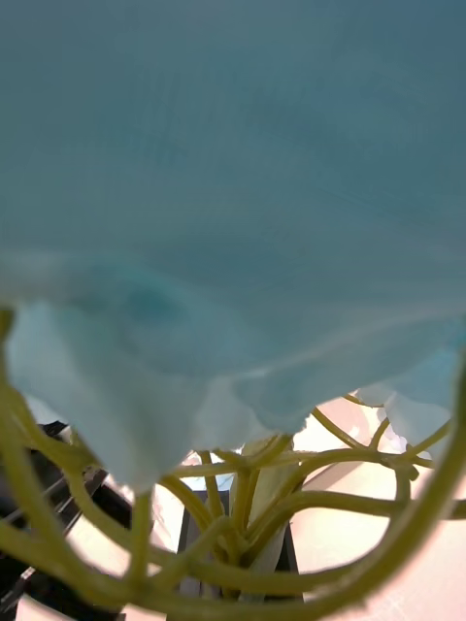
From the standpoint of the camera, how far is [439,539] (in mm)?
438

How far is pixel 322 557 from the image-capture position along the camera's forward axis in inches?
18.51

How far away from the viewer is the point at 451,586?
0.39 m

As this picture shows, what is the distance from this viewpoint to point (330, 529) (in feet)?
1.64

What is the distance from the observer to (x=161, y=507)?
0.64 meters

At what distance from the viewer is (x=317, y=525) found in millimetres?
513

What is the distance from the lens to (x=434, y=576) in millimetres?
406
